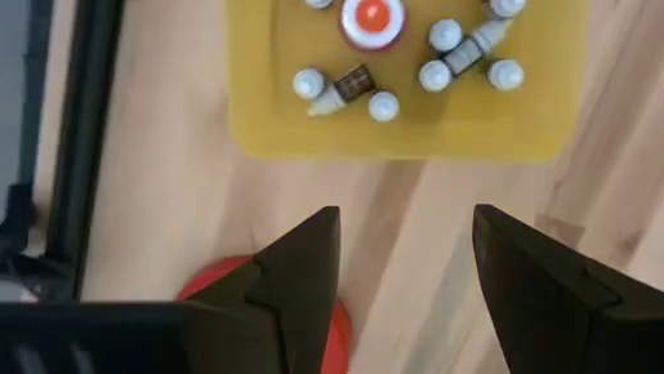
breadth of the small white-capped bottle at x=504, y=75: 0.7 inches
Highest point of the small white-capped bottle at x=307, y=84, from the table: 1.8 inches
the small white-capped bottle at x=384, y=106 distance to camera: 9.6 inches
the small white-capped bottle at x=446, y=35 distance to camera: 9.2 inches
